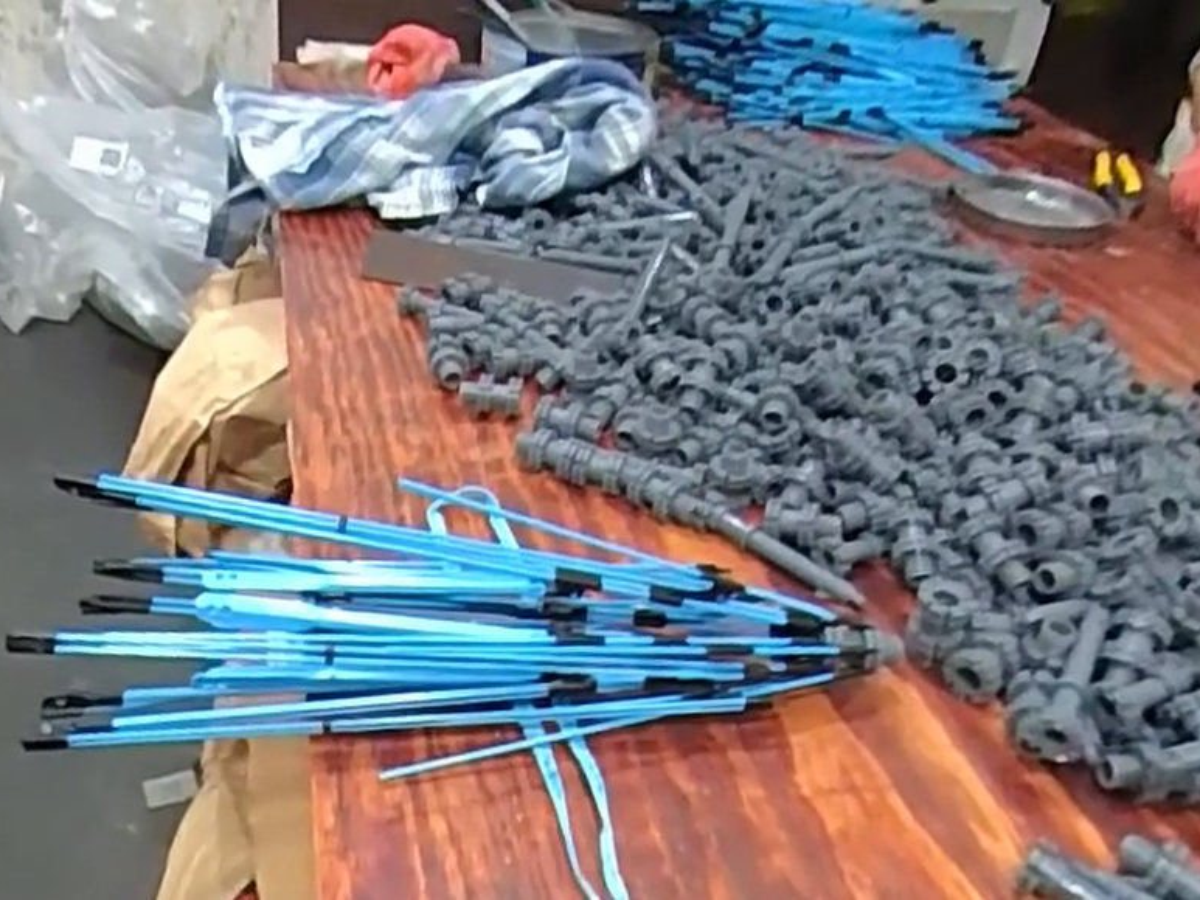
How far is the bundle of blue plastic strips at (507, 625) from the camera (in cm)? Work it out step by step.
Opposite edges: (4, 636), (900, 653)
Real span ≈ 37.4 cm
Span in the image = sqrt((900 - 4)^2 + (653 - 636)^2) = 896 px
Focal length ≈ 1120 px
Depth = focal length * real span / span in the image = 1120 * 37.4 / 896 = 46.8 cm
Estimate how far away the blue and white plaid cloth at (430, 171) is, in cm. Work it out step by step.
Opposite edges: (226, 171), (651, 140)
Real span ≈ 36.1 cm
Span in the image = sqrt((651 - 226)^2 + (171 - 140)^2) = 426 px
Depth = focal length * real span / span in the image = 1120 * 36.1 / 426 = 94.9 cm
